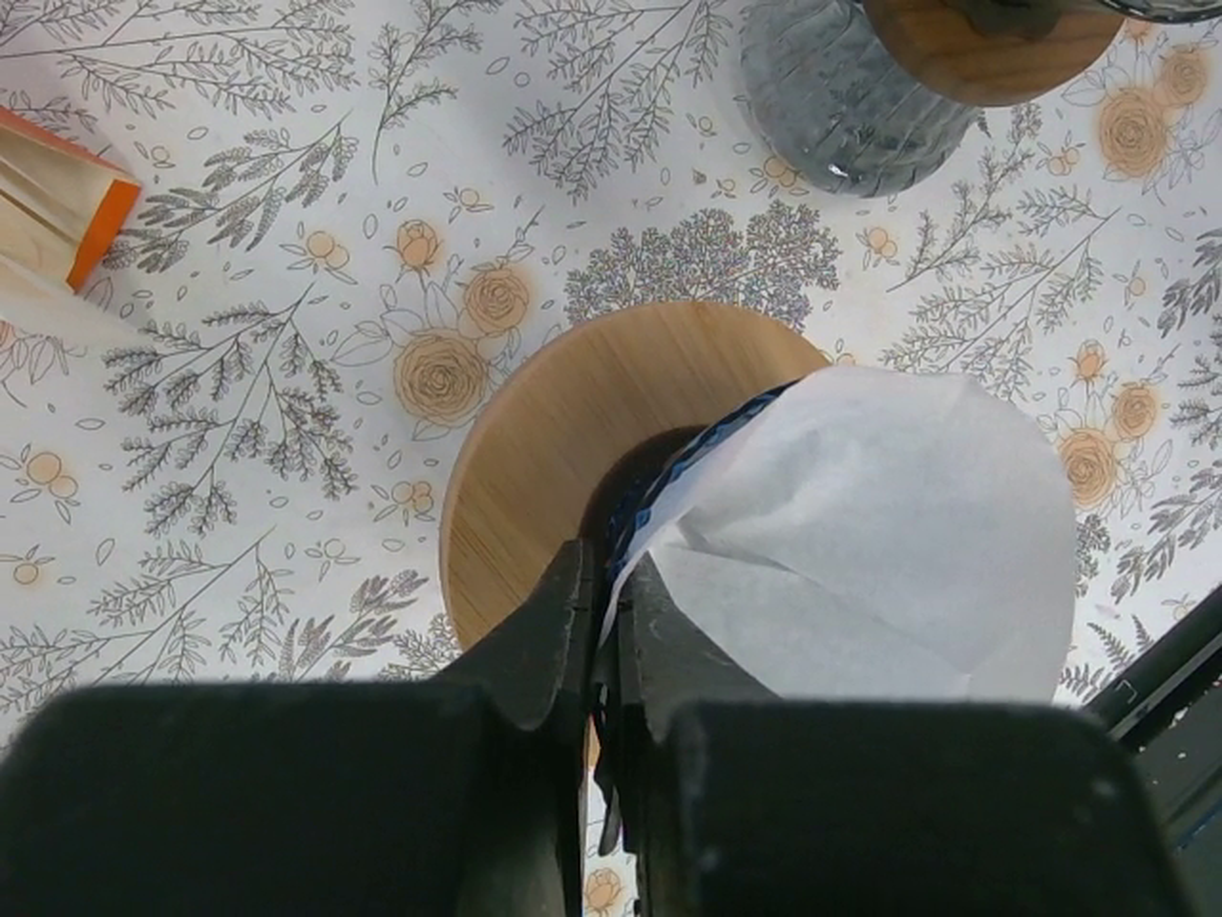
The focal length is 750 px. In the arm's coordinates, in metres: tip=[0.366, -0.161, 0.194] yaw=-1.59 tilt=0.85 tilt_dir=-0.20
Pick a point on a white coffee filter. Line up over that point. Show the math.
White coffee filter: at (879, 535)
Spot straight below the gripper: (528, 494)
Gap right in the image ≈ 0.044 m
Gap up in the image ≈ 0.009 m, after correcting for the viewing angle (in raw pixels, the point is below the landing spot)
Image right, in the arm's axes = (cos(yaw), sin(yaw)) = (cos(-1.59), sin(-1.59)) = (-0.019, -1.000)
Image up, in the arm's axes = (-sin(yaw), cos(yaw)) = (1.000, -0.019)
Move = gap right × image right + gap up × image up = 0.044 × (-0.019, -1.000) + 0.009 × (1.000, -0.019) = (0.008, -0.044) m
New position = tip + move = (0.366, -0.161) + (0.008, -0.044) = (0.374, -0.205) m
Distance to move = √(0.008² + (-0.044)²) = 0.045 m
Lined up before the move (within 0.02 m)? 0.045 ≥ 0.02, so no
